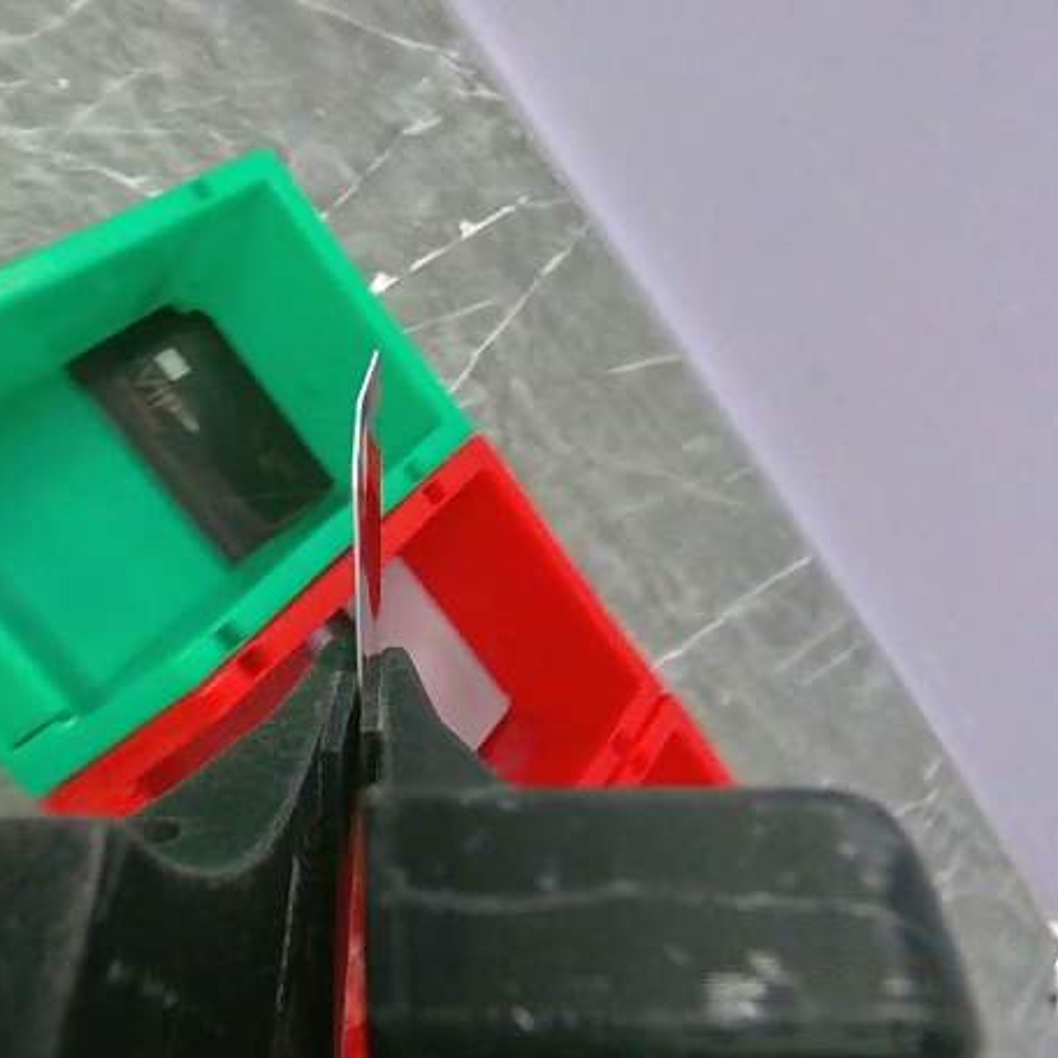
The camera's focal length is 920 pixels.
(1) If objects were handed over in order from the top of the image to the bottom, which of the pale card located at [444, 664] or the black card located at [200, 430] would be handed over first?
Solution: The black card
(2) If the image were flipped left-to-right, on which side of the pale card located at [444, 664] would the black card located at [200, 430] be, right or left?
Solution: Right
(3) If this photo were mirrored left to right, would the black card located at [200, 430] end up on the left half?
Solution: No
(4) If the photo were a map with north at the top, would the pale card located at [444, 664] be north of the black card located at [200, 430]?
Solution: No
